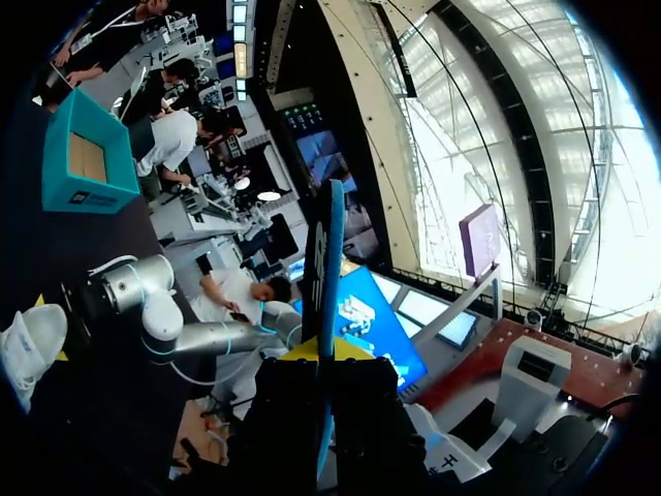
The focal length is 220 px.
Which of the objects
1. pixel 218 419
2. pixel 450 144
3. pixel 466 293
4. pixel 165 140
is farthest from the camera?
pixel 450 144

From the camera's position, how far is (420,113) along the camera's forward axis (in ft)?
14.00

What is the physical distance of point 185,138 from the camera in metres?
1.15

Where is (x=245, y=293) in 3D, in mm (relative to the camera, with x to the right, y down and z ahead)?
(-600, 295, 1479)

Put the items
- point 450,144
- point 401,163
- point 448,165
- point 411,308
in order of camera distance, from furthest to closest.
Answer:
point 401,163
point 448,165
point 450,144
point 411,308

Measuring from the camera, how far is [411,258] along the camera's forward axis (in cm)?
662.5

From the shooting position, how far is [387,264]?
6990 mm

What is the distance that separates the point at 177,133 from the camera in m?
1.08

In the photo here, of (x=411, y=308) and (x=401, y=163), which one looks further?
(x=401, y=163)

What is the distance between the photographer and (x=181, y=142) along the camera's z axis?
3.736 feet

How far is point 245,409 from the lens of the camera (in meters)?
1.50

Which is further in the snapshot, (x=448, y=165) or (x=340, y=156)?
(x=340, y=156)

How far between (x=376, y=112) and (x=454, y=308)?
5728 mm

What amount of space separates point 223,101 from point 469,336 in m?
9.37

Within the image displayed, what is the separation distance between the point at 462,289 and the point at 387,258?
305.5 cm

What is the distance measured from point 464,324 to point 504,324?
59.7 centimetres

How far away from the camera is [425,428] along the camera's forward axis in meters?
0.36

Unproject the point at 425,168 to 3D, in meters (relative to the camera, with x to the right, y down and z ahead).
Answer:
(2.563, -2.235, 5.107)

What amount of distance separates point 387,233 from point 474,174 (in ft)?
10.92

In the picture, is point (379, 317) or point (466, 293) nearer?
point (379, 317)

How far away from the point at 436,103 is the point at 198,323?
5537 mm

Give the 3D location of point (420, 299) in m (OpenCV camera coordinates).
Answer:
(1.579, 0.788, 3.451)

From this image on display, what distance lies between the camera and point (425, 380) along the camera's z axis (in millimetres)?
2027
